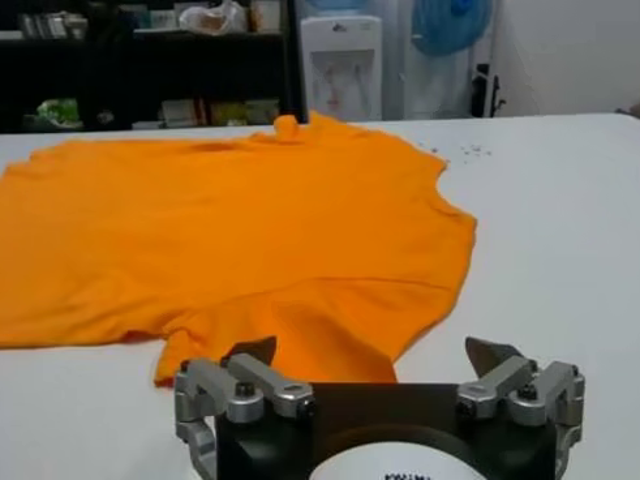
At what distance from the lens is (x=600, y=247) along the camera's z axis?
0.333 meters

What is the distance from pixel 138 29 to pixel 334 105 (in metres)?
0.811

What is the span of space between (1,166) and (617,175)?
0.771 metres

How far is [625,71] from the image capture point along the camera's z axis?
1.897 metres

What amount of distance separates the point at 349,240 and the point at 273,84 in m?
1.730

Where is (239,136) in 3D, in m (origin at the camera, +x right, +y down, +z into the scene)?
(-0.120, -0.156, 0.653)

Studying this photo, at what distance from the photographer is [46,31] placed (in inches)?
67.91

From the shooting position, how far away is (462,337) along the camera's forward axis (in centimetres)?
25.9

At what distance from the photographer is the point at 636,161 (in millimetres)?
479

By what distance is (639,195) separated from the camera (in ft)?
1.325

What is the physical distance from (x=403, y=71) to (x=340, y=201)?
1.603 meters

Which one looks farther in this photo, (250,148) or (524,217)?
(250,148)

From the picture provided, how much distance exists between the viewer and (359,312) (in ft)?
0.918

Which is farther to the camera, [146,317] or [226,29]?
[226,29]

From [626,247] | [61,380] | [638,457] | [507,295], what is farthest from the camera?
[626,247]

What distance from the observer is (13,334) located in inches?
11.38

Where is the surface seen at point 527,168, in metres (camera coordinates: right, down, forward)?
(0.243, -0.083, 0.482)

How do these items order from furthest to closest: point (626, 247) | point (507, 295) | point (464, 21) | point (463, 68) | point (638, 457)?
1. point (463, 68)
2. point (464, 21)
3. point (626, 247)
4. point (507, 295)
5. point (638, 457)

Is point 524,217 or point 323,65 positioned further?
point 323,65

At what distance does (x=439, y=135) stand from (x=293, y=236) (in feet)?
1.099

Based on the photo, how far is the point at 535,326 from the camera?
0.262 meters

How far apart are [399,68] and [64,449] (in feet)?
6.249

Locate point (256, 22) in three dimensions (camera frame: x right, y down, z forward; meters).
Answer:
(-0.245, -0.840, 1.671)
